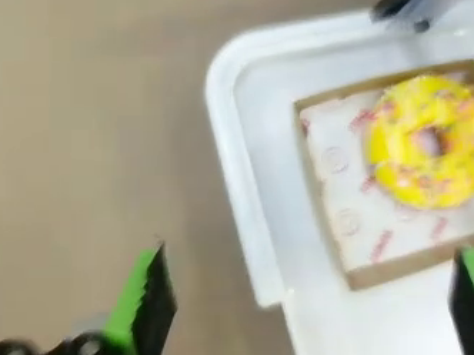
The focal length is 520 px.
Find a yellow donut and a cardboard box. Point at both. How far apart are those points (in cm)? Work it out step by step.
Yellow donut: at (434, 136), depth ≈ 35.2 cm
Cardboard box: at (364, 220), depth ≈ 35.6 cm
Difference across the image ≈ 7.6 cm
Depth difference = 35.6 − 35.2 = 0.4 cm
Distance = √(difference across the image² + depth difference²) = √(7.6² + 0.4²) = 7.6 cm
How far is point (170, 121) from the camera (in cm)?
35.6
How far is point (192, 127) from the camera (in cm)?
35.8
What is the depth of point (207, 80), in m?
0.34
